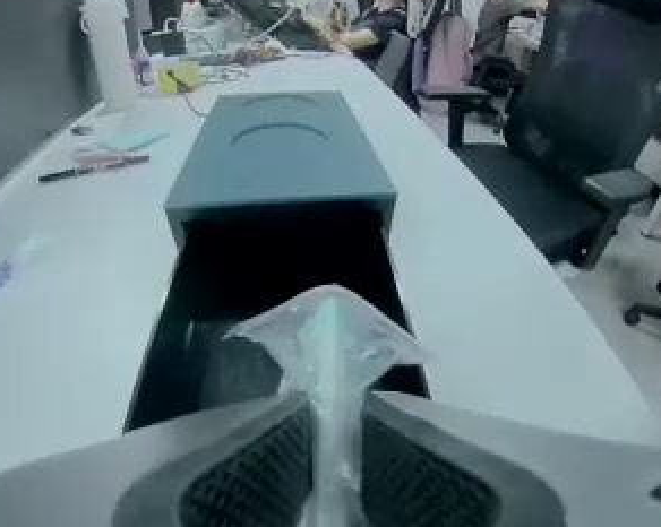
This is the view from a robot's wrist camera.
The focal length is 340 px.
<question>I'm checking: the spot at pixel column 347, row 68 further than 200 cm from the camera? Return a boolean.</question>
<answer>False</answer>
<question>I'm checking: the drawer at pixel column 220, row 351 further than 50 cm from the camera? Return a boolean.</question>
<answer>False</answer>
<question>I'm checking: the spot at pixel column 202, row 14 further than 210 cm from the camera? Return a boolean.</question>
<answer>False</answer>
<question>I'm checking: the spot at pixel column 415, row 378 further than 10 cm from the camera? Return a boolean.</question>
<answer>True</answer>
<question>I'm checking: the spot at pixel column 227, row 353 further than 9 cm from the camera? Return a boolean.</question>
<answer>True</answer>
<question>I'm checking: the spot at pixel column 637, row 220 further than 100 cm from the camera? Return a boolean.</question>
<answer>True</answer>
